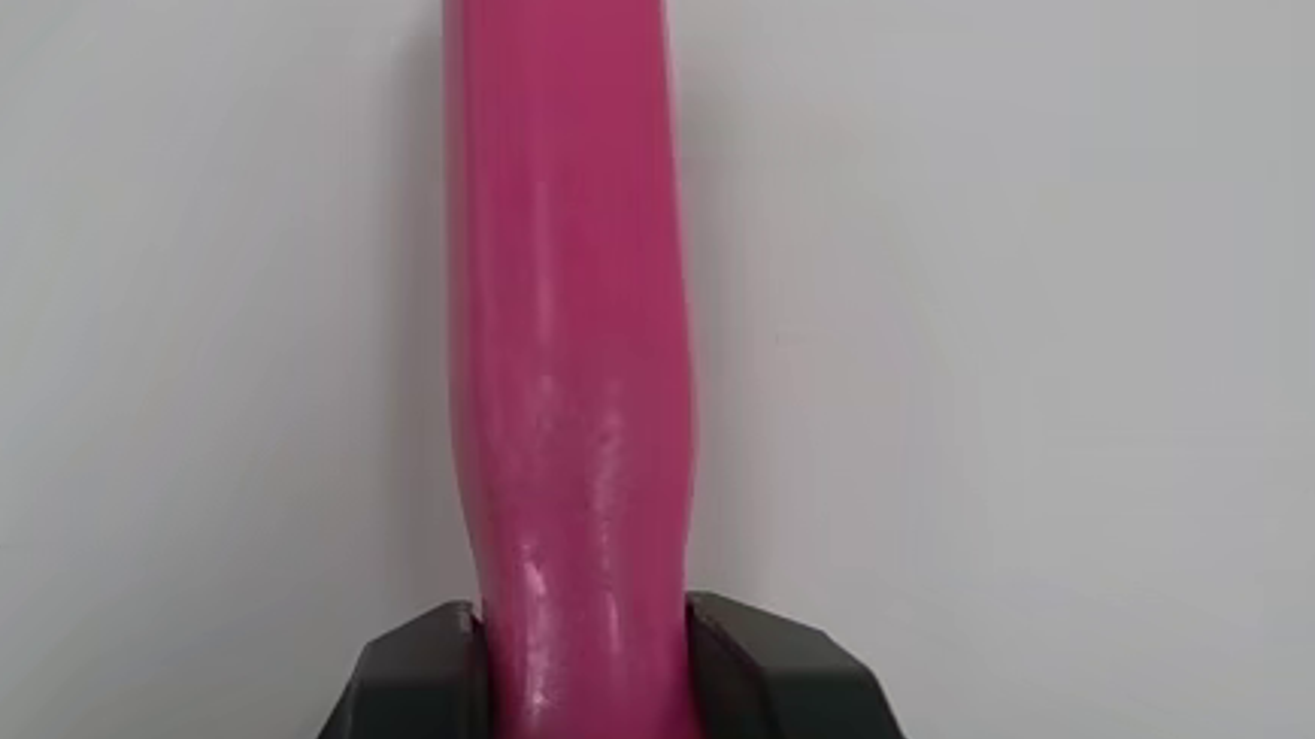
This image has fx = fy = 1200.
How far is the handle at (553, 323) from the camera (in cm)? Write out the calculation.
Real span ≈ 2.0 cm
Edges: (451, 327), (684, 318)
Apparent span = √((684 - 451)² + (327 - 318)²) = 233 px
Distance = focal length × real span / apparent span = 1200 × 2.0 / 233 = 10.3 cm
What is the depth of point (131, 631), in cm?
10.9
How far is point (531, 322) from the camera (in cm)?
9.7
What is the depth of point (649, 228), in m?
0.100
